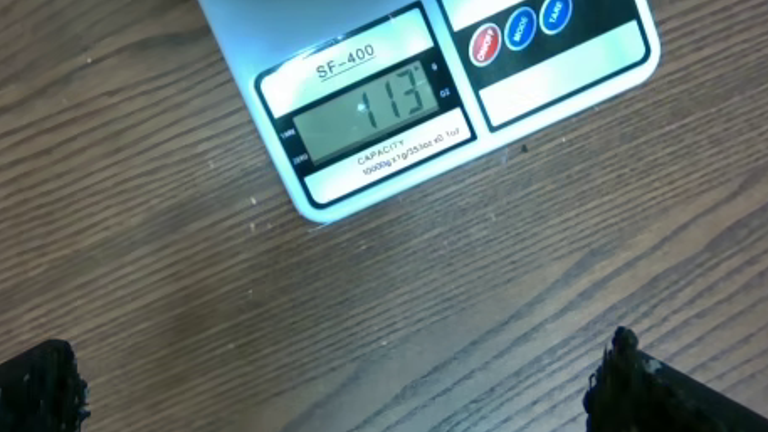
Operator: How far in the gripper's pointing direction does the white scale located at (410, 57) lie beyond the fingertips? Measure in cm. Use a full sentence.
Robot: Ignoring sideways offset, the white scale located at (410, 57) is ahead of the fingertips along the tool axis by 13.2 cm.
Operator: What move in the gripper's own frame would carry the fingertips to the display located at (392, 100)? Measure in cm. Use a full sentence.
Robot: For the jaws to reach the display located at (392, 100), they need to travel 1.7 cm to the right, 0.9 cm up and 12.7 cm forward.
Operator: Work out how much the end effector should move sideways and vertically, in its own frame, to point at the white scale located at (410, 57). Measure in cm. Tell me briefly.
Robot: You'd move 2.4 cm to the right and 2.3 cm up.
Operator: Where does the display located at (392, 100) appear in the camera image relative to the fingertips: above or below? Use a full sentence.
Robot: In the camera image, the display located at (392, 100) is above the fingertips.
